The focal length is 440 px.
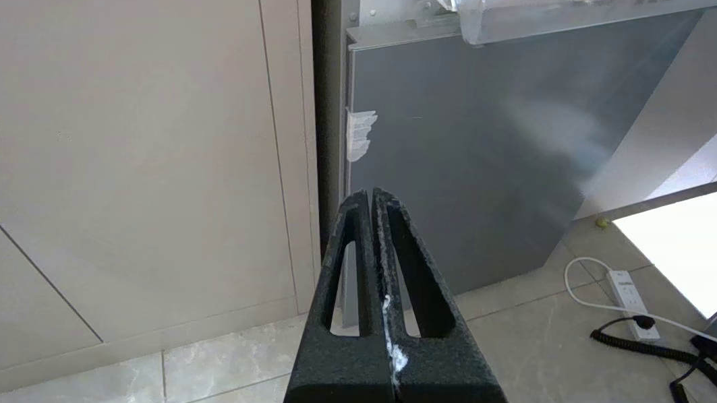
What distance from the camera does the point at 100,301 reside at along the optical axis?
0.832 metres

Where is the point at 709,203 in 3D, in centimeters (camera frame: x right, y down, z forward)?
(117.1, 0.8, 150.9)

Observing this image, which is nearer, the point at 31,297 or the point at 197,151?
the point at 197,151

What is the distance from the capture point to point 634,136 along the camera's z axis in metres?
1.060

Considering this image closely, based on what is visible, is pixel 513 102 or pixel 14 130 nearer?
pixel 14 130

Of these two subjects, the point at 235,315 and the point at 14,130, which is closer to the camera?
the point at 14,130

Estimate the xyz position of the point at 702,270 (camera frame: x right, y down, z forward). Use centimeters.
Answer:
(100.4, 20.4, 131.0)

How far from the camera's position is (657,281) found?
1.274 metres

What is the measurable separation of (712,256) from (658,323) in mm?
364

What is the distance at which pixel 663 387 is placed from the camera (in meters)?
1.055

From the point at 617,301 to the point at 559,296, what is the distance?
150 millimetres

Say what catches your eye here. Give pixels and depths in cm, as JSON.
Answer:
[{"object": "refrigerator", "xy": [479, 164], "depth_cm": 82.0}]

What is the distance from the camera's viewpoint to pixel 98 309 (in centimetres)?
85.1

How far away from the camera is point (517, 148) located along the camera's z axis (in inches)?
32.57

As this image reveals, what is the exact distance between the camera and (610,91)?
0.807 meters

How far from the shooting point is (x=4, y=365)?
0.871m

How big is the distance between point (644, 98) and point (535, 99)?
0.279 metres

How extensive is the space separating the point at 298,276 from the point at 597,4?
78.2 cm
